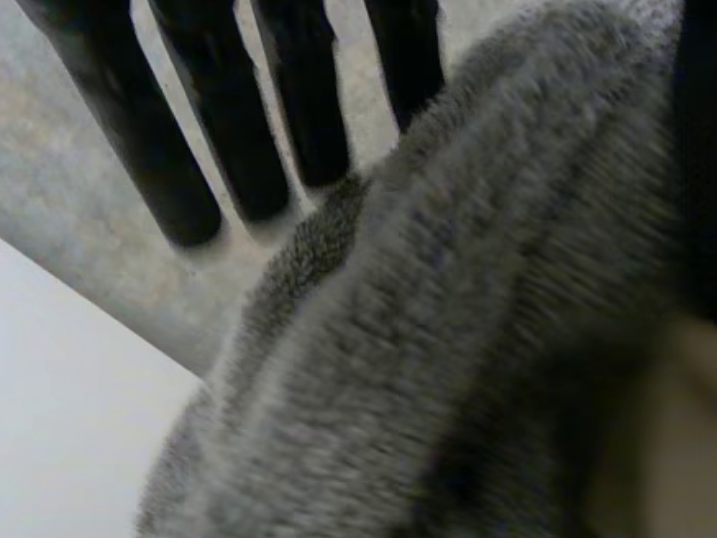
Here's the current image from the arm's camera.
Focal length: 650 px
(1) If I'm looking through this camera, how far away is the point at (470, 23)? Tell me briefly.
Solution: It's roughly 0.463 metres from the lens.
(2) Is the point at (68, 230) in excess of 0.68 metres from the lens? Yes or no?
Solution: no
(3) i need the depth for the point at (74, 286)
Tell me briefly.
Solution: Somewhere near 0.467 metres.
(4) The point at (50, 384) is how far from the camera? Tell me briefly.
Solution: The depth is 0.416 metres.
